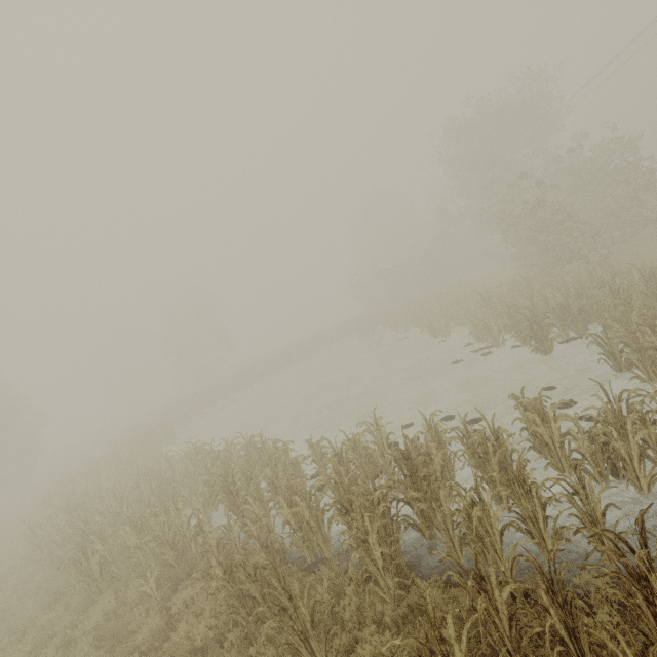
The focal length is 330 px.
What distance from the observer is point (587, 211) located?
20078 mm

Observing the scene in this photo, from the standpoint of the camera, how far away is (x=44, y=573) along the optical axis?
424 inches

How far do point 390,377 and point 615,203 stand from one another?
16.4m

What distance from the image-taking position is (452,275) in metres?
35.0

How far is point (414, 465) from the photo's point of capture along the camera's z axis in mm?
6887

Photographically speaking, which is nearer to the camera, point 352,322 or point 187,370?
point 352,322

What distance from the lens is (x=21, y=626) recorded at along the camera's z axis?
8672 millimetres

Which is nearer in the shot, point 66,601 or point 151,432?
point 66,601

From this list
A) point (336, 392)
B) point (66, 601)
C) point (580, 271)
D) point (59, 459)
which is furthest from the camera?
point (59, 459)

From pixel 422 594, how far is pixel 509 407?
6.91 meters

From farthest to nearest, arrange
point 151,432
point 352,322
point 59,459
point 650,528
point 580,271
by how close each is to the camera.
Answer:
point 59,459 > point 352,322 > point 151,432 > point 580,271 > point 650,528

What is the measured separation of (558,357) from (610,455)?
699 cm

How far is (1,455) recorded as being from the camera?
2541 cm

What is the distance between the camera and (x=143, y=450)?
1908cm

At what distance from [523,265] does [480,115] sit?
451 inches

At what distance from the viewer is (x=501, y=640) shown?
3.82 meters

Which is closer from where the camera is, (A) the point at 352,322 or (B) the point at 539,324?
(B) the point at 539,324

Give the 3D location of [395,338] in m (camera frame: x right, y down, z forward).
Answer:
(5.46, 0.79, 26.69)

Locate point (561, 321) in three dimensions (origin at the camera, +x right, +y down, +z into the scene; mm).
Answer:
(8604, -247, 12156)

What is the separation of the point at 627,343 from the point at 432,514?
6.59 m

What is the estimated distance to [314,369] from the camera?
28.9 m
